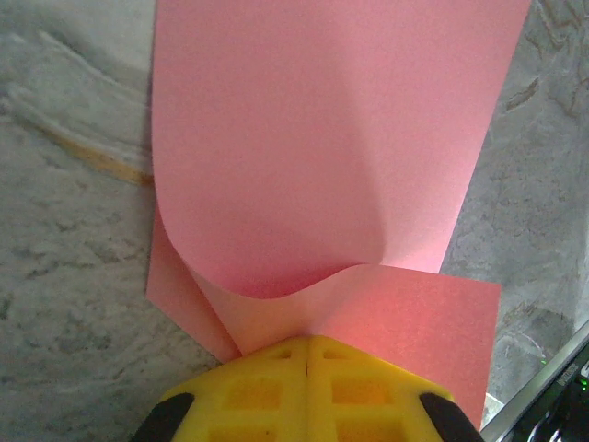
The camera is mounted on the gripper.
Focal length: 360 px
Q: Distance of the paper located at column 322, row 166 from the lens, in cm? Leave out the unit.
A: 7.9
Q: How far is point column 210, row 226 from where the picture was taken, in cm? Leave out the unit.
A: 6.7
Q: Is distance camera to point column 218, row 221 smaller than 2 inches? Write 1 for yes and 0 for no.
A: 0
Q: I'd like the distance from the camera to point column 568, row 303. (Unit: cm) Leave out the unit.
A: 27.4
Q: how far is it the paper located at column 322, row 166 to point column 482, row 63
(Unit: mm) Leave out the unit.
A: 66
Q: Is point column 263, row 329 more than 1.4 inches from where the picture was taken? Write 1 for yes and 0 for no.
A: 1
